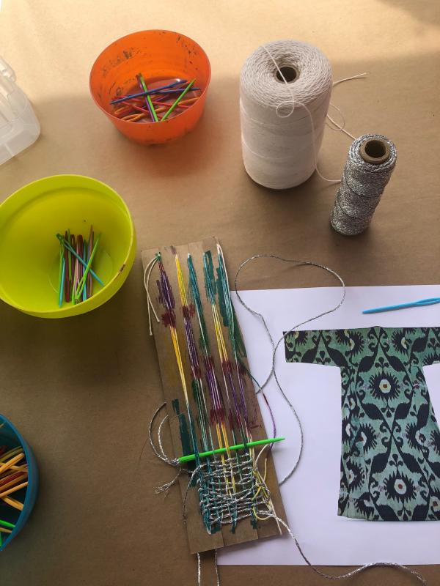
**how wide would u say the orange plastic bowl at (152,67) is
Report lengths in cm. No need to be exact. Number only.**
11

**How much distance lies between the orange plastic bowl at (152,67) and the cardboard loom at (177,392), point to point (cm)? No need to be exact. Number only.**
33

**The warp thread at (284,112) — depth (cm)? No need to be exact. Number only.**
55

**will need to grip the warp thread at (284,112), how wide is it
Report lengths in cm. No need to be exact. Number only.**
7

**How far should the jaws open to grab the cardboard loom at (177,392) (cm)? No need to be exact. Number only.**
7

**Before I go further, how long is the silver metallic thread spool at (363,183) (cm)? No need to be exact. Number only.**
8

